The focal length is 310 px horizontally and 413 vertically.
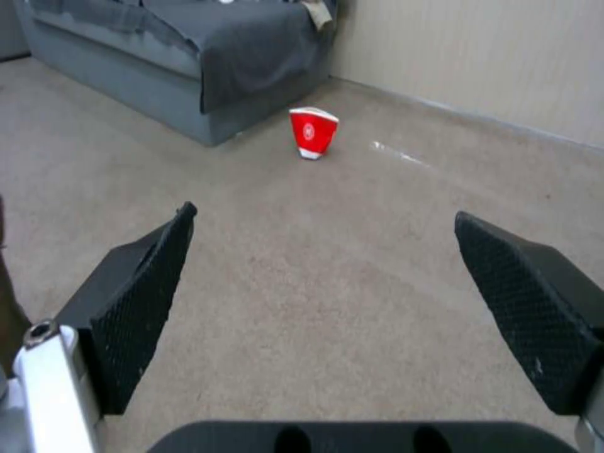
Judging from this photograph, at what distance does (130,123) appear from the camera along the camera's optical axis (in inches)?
44.09

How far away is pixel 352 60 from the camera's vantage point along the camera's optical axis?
1.39m

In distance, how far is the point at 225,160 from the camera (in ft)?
3.12

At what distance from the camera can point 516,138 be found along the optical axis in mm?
1095

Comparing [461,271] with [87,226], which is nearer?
[461,271]

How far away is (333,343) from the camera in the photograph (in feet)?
1.75

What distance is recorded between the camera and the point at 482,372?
1.634 ft

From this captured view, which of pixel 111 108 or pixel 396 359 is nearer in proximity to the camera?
pixel 396 359

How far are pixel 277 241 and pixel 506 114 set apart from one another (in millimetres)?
997

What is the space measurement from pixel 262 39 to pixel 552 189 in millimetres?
921

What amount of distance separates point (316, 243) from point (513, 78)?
0.93 metres

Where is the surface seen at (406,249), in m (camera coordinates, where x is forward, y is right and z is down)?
(0.697, 0.230, 0.034)

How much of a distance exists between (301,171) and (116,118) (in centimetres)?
75.5

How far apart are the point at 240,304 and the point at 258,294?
4.0 centimetres

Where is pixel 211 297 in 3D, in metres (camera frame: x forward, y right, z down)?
(0.598, -0.180, 0.099)

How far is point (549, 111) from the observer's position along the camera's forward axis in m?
1.08

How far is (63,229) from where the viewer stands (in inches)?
28.69

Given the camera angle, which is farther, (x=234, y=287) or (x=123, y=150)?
(x=123, y=150)

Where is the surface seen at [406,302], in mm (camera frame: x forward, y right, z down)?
(595, 197, 106)

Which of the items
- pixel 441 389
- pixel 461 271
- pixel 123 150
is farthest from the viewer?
pixel 123 150

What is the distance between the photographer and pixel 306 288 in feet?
2.02

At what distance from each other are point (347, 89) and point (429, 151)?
1.695ft

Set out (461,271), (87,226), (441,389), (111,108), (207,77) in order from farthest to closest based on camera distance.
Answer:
(111,108)
(207,77)
(87,226)
(461,271)
(441,389)
